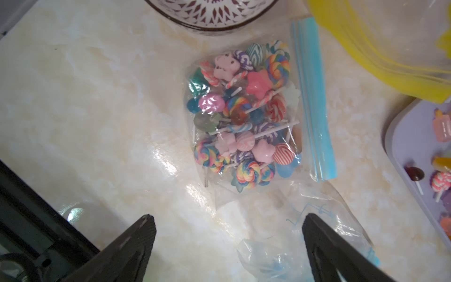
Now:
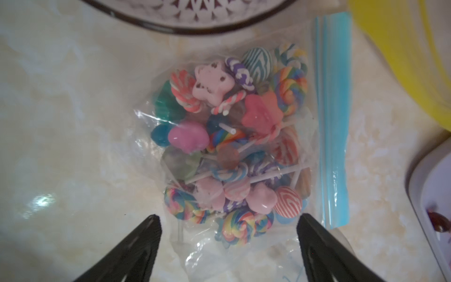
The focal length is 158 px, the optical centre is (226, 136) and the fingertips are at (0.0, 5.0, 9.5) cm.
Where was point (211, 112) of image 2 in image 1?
[225, 87]
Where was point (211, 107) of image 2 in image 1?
[225, 84]
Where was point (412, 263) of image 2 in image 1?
[403, 218]
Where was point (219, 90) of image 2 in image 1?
[230, 70]
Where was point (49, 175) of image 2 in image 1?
[118, 138]
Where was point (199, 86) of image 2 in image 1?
[218, 68]
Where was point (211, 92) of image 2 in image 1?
[225, 70]
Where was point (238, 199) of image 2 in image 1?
[246, 148]
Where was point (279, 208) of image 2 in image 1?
[277, 156]
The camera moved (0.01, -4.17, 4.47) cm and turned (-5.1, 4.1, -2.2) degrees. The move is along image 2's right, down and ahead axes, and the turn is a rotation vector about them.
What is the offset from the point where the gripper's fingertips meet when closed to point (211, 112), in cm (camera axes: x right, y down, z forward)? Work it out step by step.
In image 1: (225, 87)
Lens distortion: small
Without the rotation = (225, 87) rotated by (5.1, -4.1, 2.2) degrees = (216, 71)
Parallax in y = 71 - 112 = -41 px
Pixels from centre = 71 - 136 = -65 px
Depth = (focal length * move down - pixels from centre * move ahead) / parallax = (158 * (-4.17) - (-65) * 4.47) / (-41) = (-658.86 - (-290.55)) / (-41) = -368.31 / (-41) = 9.0 cm
Right of the camera = (x - centre x) * depth / focal length = (211 - 226) * 9.0 / 158 = -0.9 cm
Down from the camera = (y - centre y) * depth / focal length = (112 - 136) * 9.0 / 158 = -1.4 cm
From the fingertips = (right, down, depth) - fingertips = (-0.9, -1.4, 9.0) - (0.0, 5.0, 9.5) = (-0.9, -6.4, -0.5) cm
Between the fingers? no
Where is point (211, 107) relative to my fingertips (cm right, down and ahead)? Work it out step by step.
In image 1: (225, 84)
Lens distortion: small, but non-square pixels can throw off triangulation
Depth by eye: about 8.6 cm
Right of the camera = (x - centre x) * depth / focal length = (211 - 226) * 8.6 / 158 = -0.8 cm
Down from the camera = (y - centre y) * depth / focal length = (107 - 136) * 8.6 / 158 = -1.6 cm
From the fingertips = (right, down, depth) - fingertips = (-0.8, -1.6, 8.6) - (0.0, 5.0, 9.5) = (-0.8, -6.6, -0.9) cm
Between the fingers? no
